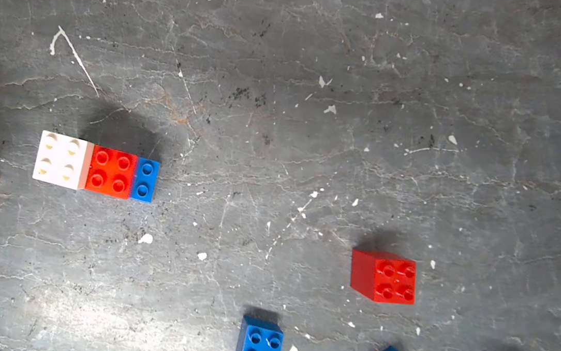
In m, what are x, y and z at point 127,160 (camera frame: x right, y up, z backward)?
(-0.109, 0.010, -0.229)

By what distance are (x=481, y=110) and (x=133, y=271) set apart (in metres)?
0.341

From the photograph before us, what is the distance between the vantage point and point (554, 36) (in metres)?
0.397

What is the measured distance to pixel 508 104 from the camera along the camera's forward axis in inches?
15.16

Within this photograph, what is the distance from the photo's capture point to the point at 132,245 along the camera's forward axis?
28.4cm

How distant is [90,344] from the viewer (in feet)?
0.895

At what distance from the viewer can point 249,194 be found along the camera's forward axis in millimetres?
315

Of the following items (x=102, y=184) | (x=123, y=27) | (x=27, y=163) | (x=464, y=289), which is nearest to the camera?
(x=102, y=184)

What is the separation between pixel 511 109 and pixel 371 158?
0.438ft

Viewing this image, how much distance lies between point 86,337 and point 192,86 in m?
0.228

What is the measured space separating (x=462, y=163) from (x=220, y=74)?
231mm

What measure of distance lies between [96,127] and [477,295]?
36.9 centimetres

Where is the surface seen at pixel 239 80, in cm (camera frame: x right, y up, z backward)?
(-3.9, 8.0, -31.4)

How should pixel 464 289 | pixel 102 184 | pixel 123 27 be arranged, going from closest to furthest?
pixel 102 184, pixel 123 27, pixel 464 289

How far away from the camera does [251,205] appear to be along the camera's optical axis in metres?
0.316

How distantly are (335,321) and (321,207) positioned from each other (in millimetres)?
96

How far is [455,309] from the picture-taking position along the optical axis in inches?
14.54

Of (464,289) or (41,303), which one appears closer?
(41,303)

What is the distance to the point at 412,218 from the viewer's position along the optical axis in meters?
0.359

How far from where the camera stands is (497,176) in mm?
382

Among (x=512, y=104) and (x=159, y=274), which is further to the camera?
(x=512, y=104)

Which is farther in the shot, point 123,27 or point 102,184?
point 123,27

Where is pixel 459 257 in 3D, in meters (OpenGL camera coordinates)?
(0.150, -0.068, -0.371)
